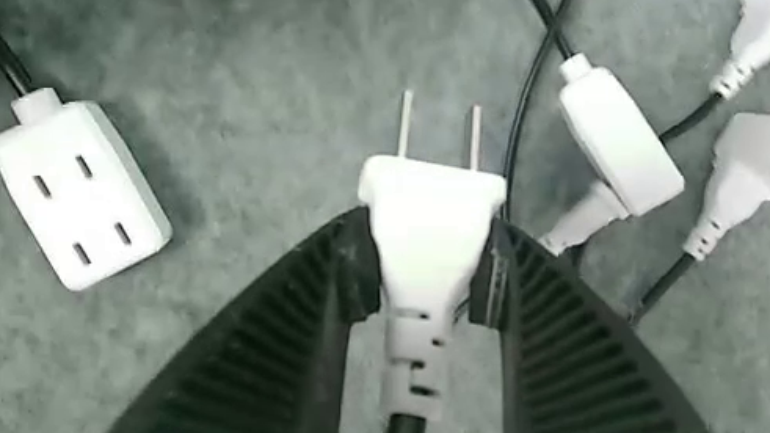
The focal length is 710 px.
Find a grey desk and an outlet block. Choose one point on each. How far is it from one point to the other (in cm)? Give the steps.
Grey desk: at (240, 32), depth ≈ 22.8 cm
Outlet block: at (80, 193), depth ≈ 20.3 cm
Difference across the image ≈ 6.2 cm
Depth difference = 22.8 - 20.3 = 2.5 cm
Distance = √(difference across the image² + depth difference²) = √(6.2² + 2.5²) = 6.7 cm
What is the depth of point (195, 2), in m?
0.22
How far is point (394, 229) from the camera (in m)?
0.13
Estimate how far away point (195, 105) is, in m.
0.23
